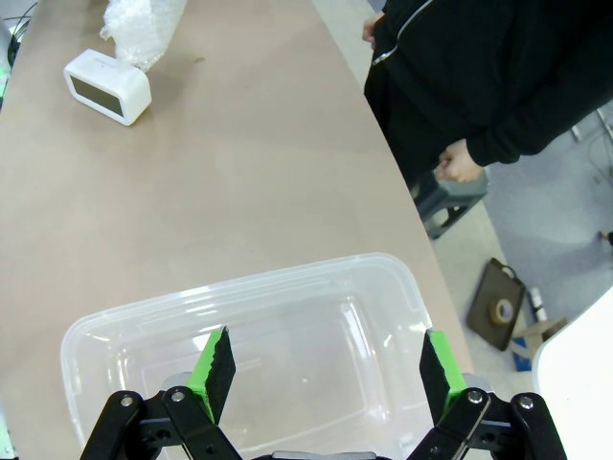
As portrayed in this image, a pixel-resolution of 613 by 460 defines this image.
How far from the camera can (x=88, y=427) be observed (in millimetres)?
218

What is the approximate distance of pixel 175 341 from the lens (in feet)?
1.133

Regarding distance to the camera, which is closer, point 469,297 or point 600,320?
point 600,320

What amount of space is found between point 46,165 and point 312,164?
373 millimetres

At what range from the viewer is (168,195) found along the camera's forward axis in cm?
39.9

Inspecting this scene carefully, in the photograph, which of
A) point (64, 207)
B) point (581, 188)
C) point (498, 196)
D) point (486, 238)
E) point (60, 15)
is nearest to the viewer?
point (64, 207)

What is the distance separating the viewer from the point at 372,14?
2006 mm

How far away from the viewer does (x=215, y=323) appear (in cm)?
36.1

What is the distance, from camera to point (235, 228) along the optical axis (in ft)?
1.322

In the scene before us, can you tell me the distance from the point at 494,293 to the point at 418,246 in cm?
128.8

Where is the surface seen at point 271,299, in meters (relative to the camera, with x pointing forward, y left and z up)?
(0.333, 0.035, -0.061)

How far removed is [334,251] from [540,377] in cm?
39.7

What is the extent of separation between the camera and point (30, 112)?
391 millimetres

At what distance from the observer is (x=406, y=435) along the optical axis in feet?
1.161

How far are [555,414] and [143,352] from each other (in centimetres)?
61.9

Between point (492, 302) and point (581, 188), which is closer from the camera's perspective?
point (492, 302)

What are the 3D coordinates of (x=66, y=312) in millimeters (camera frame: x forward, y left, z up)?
(324, 276, -87)

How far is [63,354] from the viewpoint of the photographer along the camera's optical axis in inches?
8.84

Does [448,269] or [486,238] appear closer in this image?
[448,269]

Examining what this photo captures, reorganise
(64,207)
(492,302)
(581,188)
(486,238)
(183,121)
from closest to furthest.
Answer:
1. (64,207)
2. (183,121)
3. (492,302)
4. (486,238)
5. (581,188)

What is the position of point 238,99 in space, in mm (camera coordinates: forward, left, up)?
(466, 98, 198)

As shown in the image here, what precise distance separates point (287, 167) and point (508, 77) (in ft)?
1.271

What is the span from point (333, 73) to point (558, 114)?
0.376 m
